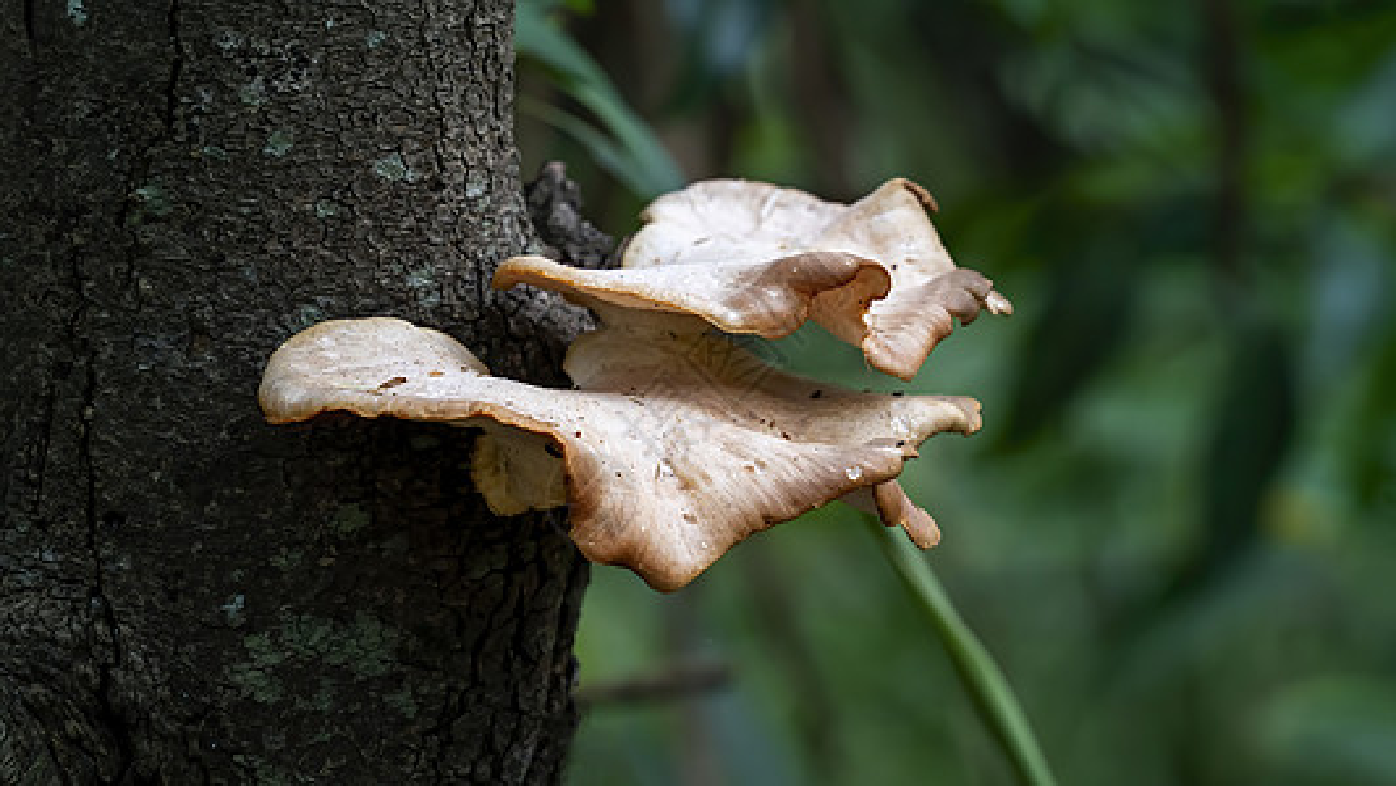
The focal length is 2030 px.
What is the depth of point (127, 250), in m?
0.498
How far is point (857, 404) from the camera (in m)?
0.512
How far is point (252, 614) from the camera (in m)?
0.501
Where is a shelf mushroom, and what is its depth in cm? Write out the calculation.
Location: (684, 381)
Edges: (276, 423), (1009, 307)
Span in the image = √((1009 − 276)² + (423 − 307)²) = 742 px
Actual span ≈ 18.0 cm
Depth = focal length × actual span / span in the image = 2030 × 18.0 / 742 = 49.2 cm
